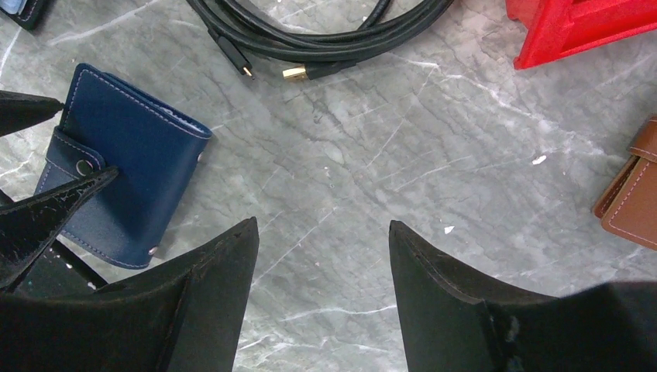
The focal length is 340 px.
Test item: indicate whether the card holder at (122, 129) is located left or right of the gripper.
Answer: left
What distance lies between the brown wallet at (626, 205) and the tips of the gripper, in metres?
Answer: 0.171
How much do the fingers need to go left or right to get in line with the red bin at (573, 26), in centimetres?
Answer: right by 10.4
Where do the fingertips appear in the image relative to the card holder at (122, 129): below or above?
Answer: below
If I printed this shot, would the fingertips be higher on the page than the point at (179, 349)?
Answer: yep
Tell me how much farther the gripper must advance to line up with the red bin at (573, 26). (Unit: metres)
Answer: 0.056
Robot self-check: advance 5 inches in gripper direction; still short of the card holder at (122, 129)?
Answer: nope
